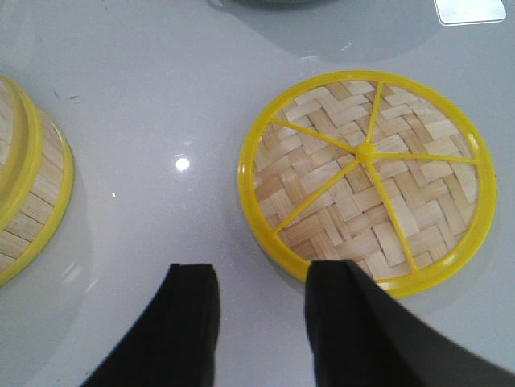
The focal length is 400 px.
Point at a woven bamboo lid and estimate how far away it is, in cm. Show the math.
Location: (366, 180)
Endpoints: (239, 158), (496, 203)
Apparent size = sqrt((496 - 239)^2 + (203 - 158)^2) = 261 px
Real size: about 22.1 cm
Distance from the camera = focal length * real size / apparent size = 400 * 22.1 / 261 = 33.9 cm
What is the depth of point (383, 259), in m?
0.312
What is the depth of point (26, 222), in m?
0.340
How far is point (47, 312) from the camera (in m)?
0.342
